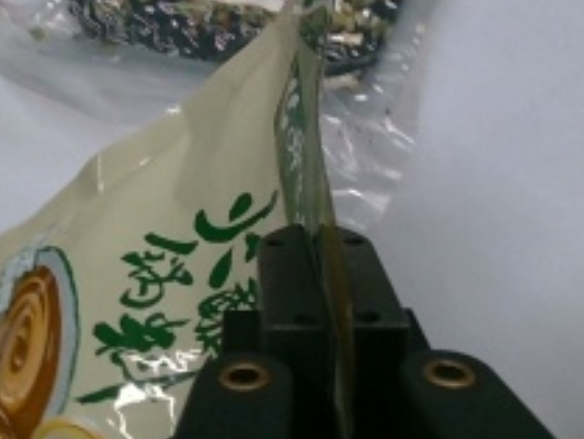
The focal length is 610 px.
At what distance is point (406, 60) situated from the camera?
228 millimetres

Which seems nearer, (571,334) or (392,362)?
(392,362)

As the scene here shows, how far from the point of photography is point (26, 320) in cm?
18.3

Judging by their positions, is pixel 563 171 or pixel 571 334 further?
pixel 563 171

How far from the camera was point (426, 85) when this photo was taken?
0.237 meters

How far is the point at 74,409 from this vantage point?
6.51 inches

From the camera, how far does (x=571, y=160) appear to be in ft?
0.690

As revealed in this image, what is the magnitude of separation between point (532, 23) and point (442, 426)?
23.0cm

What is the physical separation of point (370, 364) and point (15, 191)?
0.614ft

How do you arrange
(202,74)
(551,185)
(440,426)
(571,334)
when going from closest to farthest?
(440,426) → (571,334) → (551,185) → (202,74)

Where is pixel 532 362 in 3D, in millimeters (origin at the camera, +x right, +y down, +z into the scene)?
(66, 40, 171)

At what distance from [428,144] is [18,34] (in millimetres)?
171

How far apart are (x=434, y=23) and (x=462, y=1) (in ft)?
0.061

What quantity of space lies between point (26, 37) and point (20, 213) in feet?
0.262

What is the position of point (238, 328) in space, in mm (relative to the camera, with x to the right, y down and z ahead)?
(-8, 16, 91)

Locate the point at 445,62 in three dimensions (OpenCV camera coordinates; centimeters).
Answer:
(6.0, -6.1, 24.3)

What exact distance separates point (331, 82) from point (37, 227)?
118 millimetres

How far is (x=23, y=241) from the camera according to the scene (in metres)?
0.208

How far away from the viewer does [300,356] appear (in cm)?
7.9

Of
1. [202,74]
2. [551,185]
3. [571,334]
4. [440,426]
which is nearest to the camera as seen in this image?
[440,426]

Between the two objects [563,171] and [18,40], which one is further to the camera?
[18,40]

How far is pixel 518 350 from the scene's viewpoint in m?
0.173

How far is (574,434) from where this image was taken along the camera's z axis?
0.520 ft
